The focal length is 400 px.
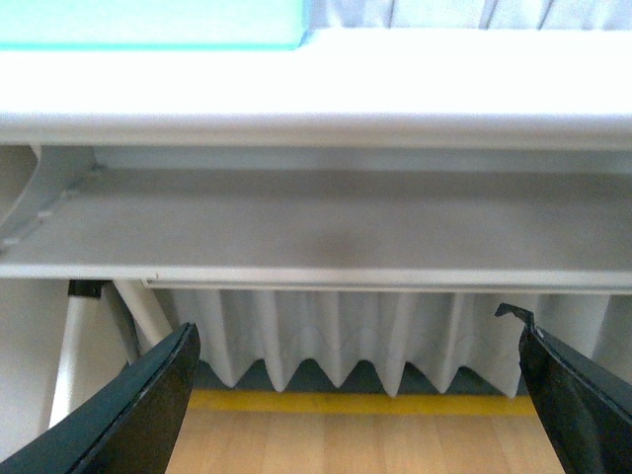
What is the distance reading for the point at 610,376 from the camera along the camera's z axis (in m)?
0.078

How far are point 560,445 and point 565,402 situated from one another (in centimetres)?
1.1

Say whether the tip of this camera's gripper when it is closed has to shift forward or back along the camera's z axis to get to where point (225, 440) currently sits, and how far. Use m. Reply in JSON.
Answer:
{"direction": "forward", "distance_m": 0.697}

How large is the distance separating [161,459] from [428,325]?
805mm

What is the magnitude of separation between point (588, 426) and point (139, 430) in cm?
8.6

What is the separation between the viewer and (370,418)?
2.700 ft

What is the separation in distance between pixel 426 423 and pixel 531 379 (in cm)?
81.3

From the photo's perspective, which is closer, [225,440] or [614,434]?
[614,434]

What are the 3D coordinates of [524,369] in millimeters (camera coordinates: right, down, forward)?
(51, 31, 96)

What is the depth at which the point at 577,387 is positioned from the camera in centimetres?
7.8

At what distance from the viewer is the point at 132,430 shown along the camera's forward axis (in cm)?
7.1

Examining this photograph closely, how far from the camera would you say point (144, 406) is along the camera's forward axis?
0.074 m

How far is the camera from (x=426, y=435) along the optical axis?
795mm

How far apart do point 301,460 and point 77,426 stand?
80.7 cm

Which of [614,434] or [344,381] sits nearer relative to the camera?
[614,434]

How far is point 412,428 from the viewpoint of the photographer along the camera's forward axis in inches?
31.74

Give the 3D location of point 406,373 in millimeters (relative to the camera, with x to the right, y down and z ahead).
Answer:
(199, 287, 863)

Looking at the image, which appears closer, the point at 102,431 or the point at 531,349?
the point at 102,431

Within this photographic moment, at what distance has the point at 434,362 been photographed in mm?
847

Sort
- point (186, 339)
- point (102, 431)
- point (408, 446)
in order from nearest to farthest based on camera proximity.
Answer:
point (102, 431) → point (186, 339) → point (408, 446)

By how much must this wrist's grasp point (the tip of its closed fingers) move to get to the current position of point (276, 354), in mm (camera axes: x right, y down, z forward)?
(-89, 204, 696)

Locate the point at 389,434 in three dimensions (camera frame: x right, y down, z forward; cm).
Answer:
(15.1, 39.1, 80.2)

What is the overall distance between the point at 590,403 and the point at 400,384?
33.01 inches

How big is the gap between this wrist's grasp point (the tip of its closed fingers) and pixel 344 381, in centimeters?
81.3

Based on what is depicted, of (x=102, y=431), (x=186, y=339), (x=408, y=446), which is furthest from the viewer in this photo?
(x=408, y=446)

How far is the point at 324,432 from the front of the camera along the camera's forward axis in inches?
31.94

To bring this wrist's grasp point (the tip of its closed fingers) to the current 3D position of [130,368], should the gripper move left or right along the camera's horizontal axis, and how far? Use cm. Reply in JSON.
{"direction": "left", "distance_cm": 4.6}
